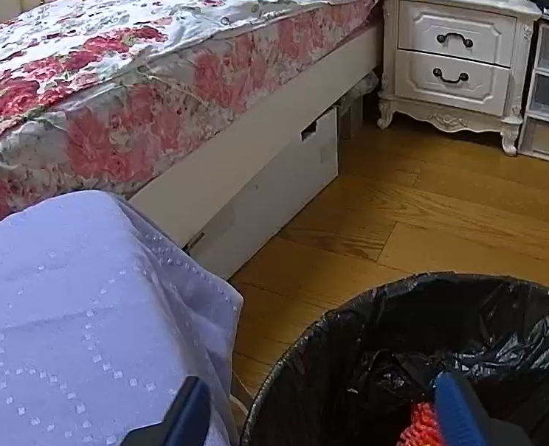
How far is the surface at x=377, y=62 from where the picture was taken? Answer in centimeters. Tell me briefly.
Approximately 157.0 cm.
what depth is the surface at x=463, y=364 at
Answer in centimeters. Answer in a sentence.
It's 27.5 cm away.
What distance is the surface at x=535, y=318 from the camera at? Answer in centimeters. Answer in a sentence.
That's 26.2 cm.
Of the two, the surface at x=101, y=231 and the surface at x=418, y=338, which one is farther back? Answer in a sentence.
The surface at x=418, y=338 lies farther out.
